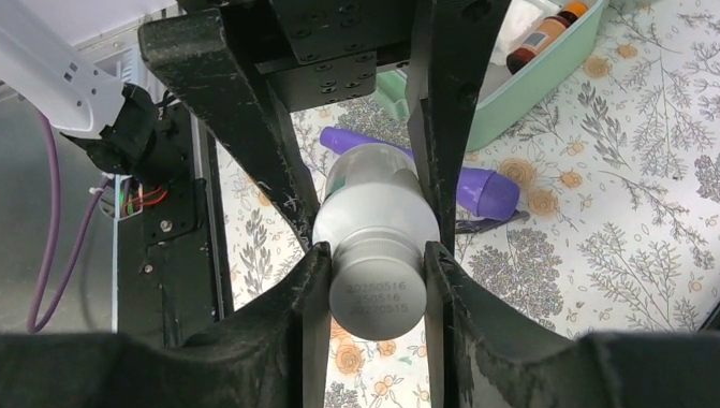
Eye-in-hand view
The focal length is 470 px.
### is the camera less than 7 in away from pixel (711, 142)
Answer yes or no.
no

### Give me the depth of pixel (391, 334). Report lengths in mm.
138 mm

